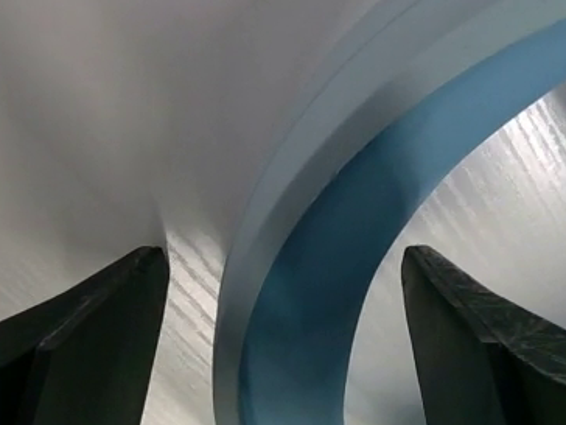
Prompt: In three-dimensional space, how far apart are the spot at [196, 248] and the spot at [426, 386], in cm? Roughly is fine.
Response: Close to 6 centimetres.

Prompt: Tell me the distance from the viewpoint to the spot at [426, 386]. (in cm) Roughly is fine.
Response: The camera is 13 centimetres from the spot at [426, 386].

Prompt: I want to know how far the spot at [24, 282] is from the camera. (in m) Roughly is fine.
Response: Its depth is about 0.15 metres.

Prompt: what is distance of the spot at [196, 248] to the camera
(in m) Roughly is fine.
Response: Roughly 0.15 metres from the viewpoint.

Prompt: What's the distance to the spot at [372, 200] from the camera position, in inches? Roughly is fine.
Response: 4 inches or so.

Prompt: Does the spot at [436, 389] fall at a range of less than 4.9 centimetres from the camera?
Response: no

